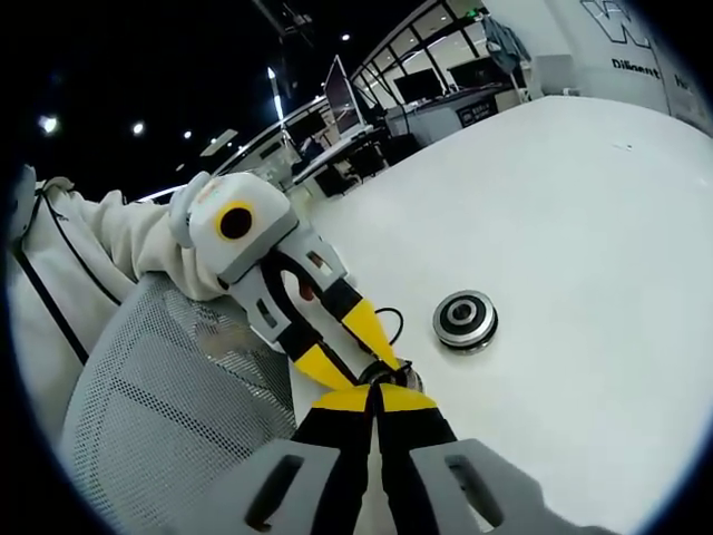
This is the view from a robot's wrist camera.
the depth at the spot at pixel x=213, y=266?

14 cm

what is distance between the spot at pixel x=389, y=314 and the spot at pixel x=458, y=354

8 cm

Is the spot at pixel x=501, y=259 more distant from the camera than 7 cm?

Yes

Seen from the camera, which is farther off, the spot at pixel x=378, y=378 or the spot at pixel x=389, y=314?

The spot at pixel x=389, y=314

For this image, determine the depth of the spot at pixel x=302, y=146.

335 cm

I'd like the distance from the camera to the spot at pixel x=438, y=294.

19 cm

